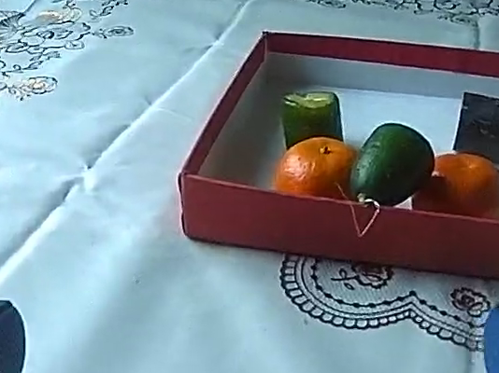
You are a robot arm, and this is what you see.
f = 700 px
the avocado at (396,158)_width (millimeters): 31
range to the avocado at (396,158) (millimeters): 288
